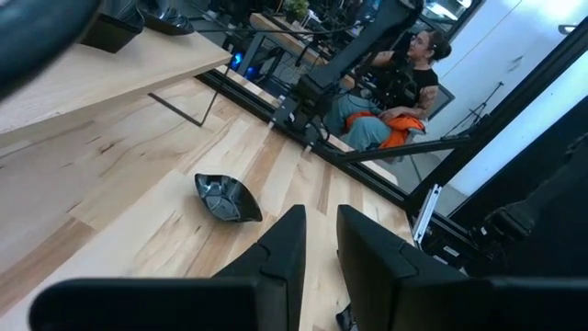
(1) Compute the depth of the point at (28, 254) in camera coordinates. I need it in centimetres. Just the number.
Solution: 25.9
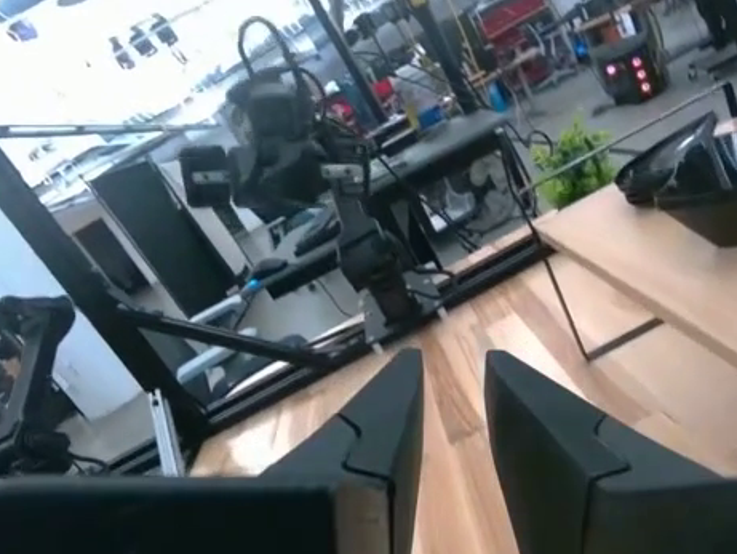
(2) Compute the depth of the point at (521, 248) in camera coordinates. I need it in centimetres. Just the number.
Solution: 75.9
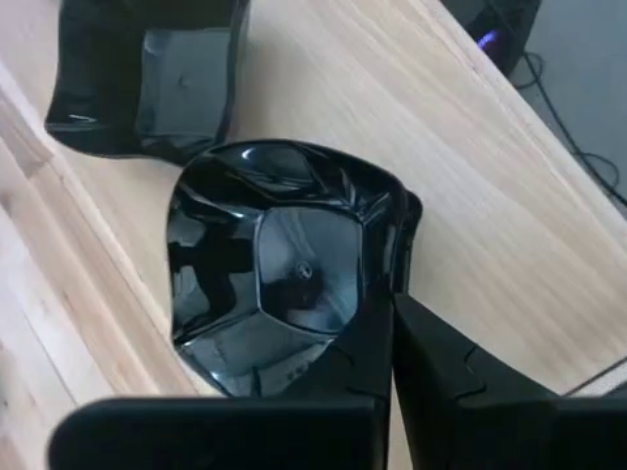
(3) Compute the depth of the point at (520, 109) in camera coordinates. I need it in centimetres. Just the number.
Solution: 18.0
